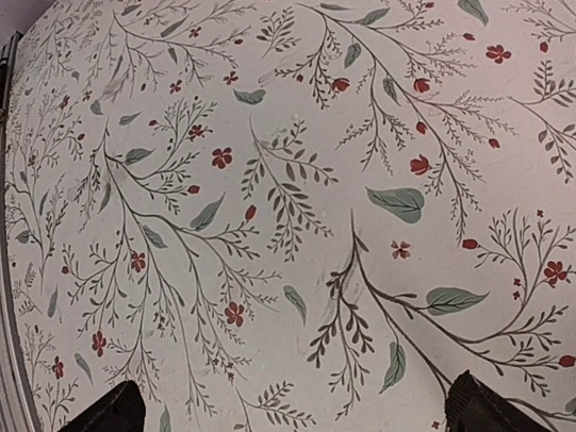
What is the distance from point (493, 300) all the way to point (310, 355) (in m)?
0.10

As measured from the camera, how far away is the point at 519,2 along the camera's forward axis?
0.20m

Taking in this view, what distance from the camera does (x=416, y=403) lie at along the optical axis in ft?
0.53

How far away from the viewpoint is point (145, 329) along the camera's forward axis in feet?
0.75

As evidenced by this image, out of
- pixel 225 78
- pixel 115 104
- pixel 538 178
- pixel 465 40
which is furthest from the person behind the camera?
pixel 115 104

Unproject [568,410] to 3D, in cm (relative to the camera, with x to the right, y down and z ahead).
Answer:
(14.4, 10.0, 12.9)

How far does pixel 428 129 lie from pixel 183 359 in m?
0.21

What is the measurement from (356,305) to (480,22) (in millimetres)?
209

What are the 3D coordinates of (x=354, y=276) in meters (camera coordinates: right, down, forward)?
(0.035, 0.032, 0.191)

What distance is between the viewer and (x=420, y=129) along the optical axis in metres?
0.20

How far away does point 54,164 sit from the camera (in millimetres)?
322

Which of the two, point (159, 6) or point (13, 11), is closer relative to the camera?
point (159, 6)

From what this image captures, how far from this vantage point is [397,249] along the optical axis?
0.19 meters

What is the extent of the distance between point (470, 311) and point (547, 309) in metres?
0.04

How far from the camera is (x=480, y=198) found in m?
0.18

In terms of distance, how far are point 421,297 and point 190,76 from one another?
0.24 meters

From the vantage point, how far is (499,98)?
0.19 m

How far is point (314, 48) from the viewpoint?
0.800 feet

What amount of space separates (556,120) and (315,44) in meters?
0.17

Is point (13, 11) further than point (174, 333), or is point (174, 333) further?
point (13, 11)

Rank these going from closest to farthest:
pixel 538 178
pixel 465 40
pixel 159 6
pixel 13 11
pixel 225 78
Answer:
1. pixel 538 178
2. pixel 465 40
3. pixel 225 78
4. pixel 159 6
5. pixel 13 11

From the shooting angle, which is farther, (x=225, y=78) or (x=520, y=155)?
(x=225, y=78)

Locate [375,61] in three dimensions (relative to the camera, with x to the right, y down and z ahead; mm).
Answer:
(58, -104, 224)
